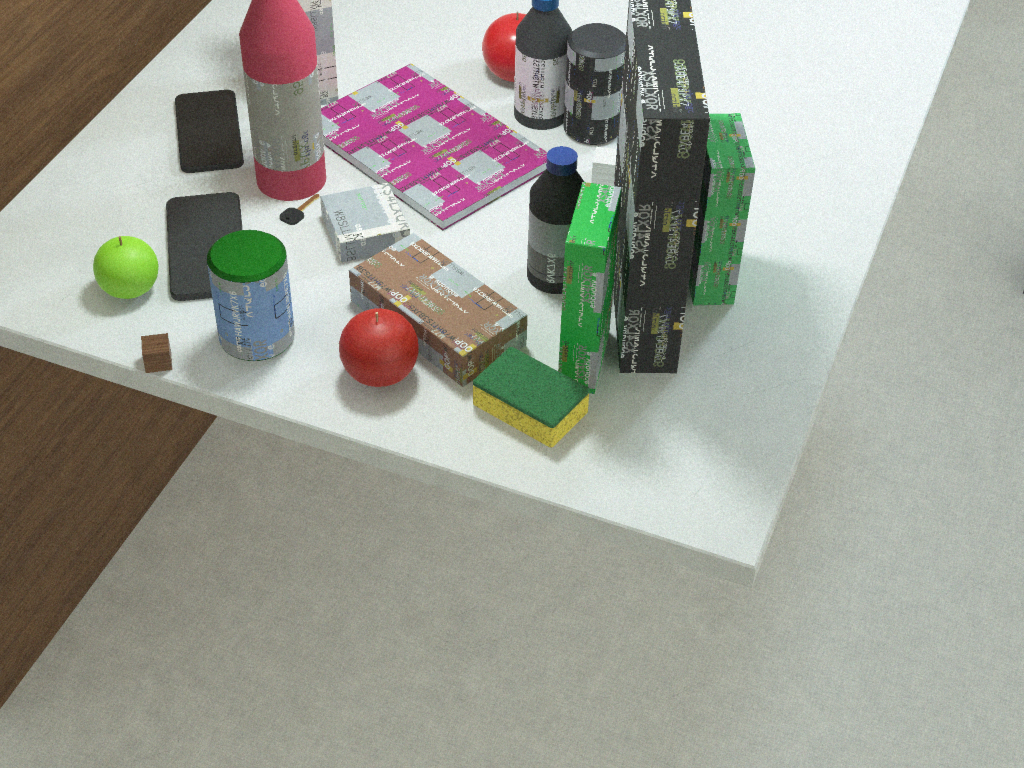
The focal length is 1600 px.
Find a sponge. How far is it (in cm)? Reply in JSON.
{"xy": [531, 396], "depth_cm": 148.0}
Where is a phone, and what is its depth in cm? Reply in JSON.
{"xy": [208, 131], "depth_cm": 179.7}
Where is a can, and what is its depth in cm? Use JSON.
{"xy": [251, 294], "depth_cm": 148.7}
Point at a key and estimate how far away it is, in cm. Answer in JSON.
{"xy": [296, 213], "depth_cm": 170.7}
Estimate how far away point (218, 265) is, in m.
1.484
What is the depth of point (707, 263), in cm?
158.1
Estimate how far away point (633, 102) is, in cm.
142.7
